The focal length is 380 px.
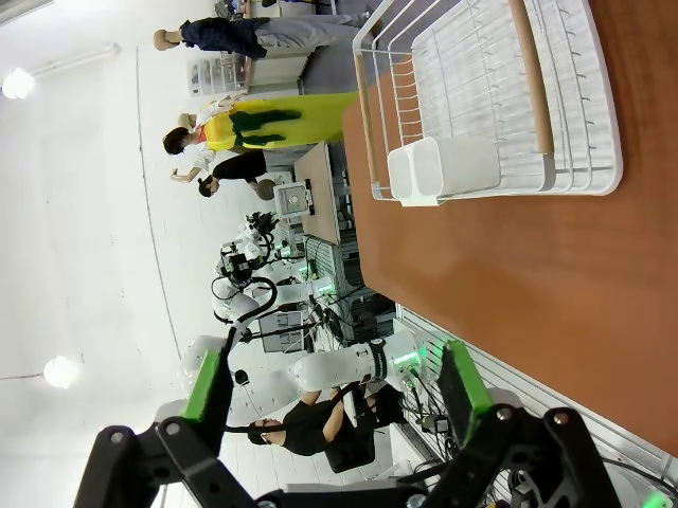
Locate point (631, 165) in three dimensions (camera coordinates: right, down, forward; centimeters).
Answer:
(30.1, -9.8, 30.7)

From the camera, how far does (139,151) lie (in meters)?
4.69

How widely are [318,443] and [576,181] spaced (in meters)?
2.77

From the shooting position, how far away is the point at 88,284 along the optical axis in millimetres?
4524

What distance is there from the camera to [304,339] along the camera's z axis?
3.49 meters

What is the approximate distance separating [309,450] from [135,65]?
5.40 meters

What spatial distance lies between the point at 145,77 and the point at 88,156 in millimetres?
1383

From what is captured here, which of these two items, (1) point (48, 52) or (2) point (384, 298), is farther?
(1) point (48, 52)

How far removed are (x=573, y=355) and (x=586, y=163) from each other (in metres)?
0.24

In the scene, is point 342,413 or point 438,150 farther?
point 342,413

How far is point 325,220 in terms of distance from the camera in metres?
2.37

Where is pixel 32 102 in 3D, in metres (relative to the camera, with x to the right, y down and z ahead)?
(-4.466, -2.305, 3.917)

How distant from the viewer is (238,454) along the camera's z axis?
342.1cm

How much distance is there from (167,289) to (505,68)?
204.37 inches

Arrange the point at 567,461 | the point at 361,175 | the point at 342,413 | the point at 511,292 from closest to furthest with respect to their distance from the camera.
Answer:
the point at 567,461 → the point at 511,292 → the point at 361,175 → the point at 342,413

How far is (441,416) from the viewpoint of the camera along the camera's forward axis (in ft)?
3.27

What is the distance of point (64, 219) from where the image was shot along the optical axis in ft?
14.27

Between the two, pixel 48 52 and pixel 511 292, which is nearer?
pixel 511 292

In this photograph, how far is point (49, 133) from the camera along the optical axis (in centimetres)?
412.0

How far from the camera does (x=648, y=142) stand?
0.28 metres

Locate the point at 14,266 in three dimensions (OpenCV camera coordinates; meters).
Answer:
(-4.654, 0.075, 4.066)

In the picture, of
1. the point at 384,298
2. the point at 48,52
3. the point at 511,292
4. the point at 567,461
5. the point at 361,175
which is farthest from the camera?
the point at 48,52

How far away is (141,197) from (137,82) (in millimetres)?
1710
